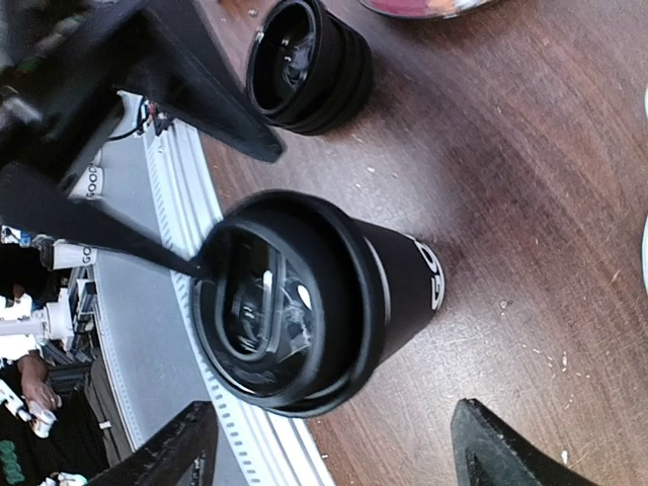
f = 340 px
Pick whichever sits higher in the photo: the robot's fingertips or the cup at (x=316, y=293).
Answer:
the cup at (x=316, y=293)
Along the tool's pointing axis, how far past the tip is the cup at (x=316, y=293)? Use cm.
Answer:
1.9 cm
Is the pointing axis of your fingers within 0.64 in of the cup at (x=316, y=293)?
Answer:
no
